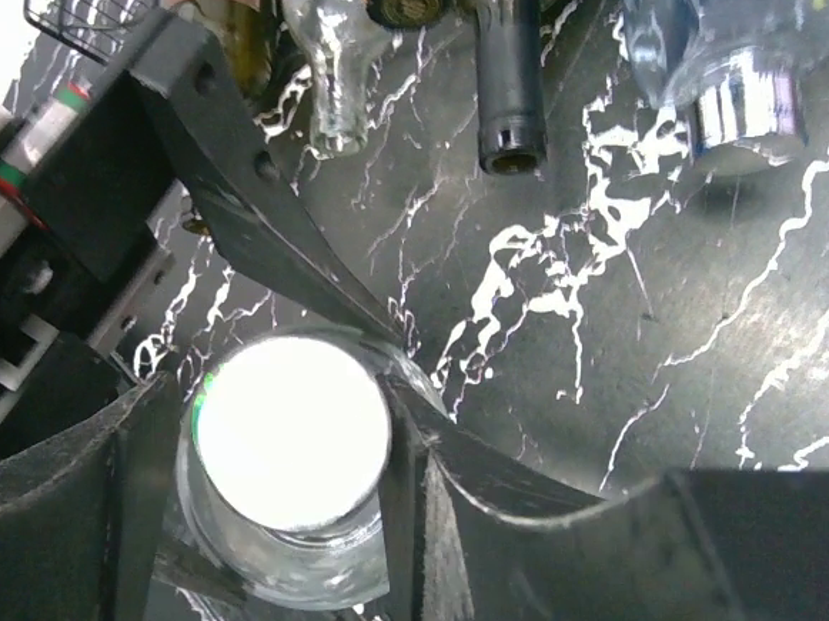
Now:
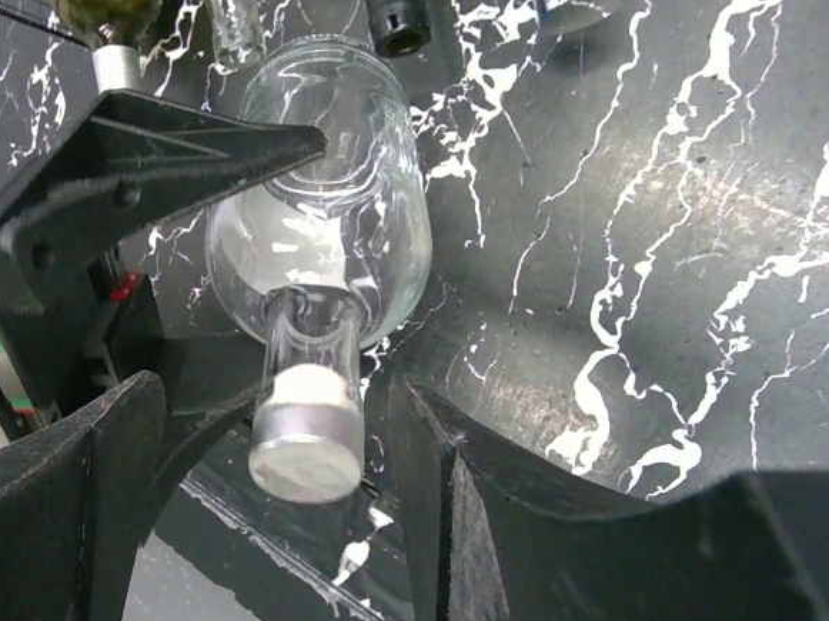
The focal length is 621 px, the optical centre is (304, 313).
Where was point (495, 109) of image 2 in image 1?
[618, 246]
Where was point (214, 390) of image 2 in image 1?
hidden
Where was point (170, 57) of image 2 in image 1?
[268, 133]
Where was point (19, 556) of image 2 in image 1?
on the gripper
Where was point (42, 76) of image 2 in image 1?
hidden
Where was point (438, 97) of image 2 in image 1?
[551, 221]
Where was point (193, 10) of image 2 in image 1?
[300, 90]
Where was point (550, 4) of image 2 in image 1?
[709, 142]
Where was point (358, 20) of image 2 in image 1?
[470, 128]
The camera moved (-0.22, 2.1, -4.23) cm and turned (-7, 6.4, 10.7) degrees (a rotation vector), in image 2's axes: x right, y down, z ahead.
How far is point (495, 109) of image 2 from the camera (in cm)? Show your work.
Match in image 1: (618, 246)
Lens distortion: small
Corrected for the turn = (618, 246) rotated by (7, -6.4, -10.7) degrees = (518, 123)
Parallax in x = 518 - 495 = 23 px
Pixels from centre = 518 - 304 = 214 px
Depth = (focal length · move right - pixels from centre · move ahead) / parallax = (621 · (-0.22) - 214 · (-4.23)) / 23 = (-136.62 - (-905.22)) / 23 = 768.6 / 23 = 33.4 cm
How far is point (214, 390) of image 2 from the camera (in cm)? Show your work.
Match in image 1: hidden, so can't triangulate
Estimated depth ≈ 26.2 cm
